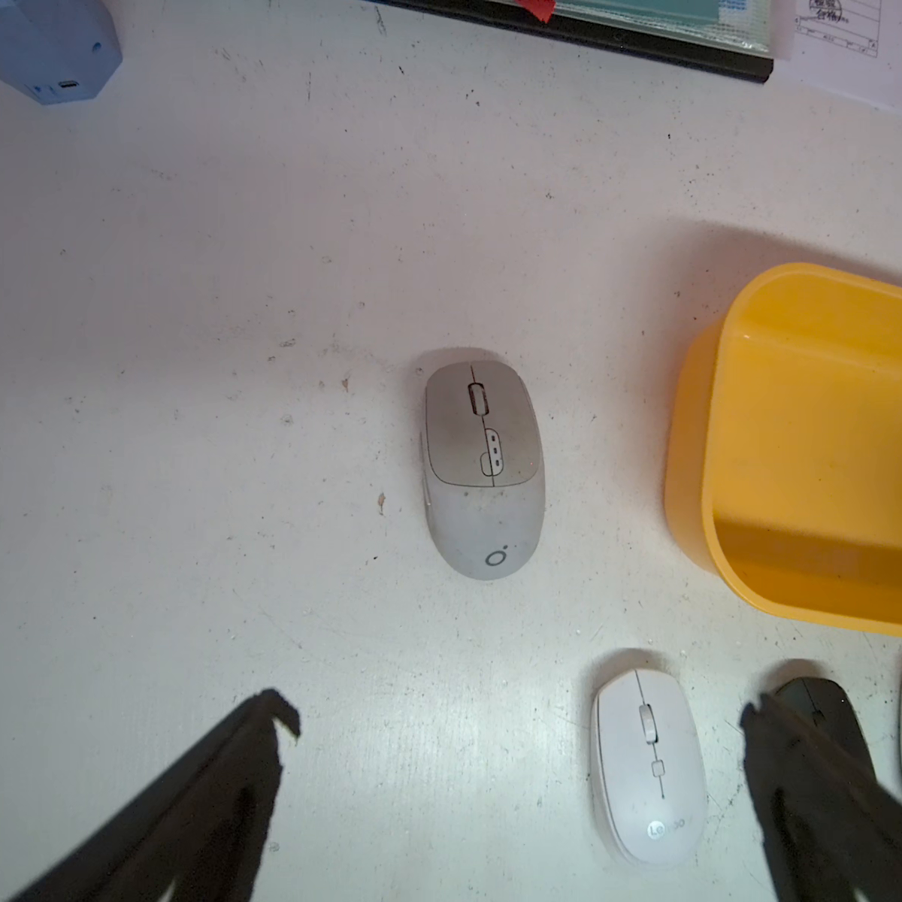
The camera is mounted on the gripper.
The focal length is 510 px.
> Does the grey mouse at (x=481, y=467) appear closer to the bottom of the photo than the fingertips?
no
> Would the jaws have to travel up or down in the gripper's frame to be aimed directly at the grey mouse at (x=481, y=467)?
down
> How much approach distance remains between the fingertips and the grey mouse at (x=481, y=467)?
15.3 centimeters
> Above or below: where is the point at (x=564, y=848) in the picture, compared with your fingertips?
below
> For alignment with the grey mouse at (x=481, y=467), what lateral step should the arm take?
1.4 centimeters to the left
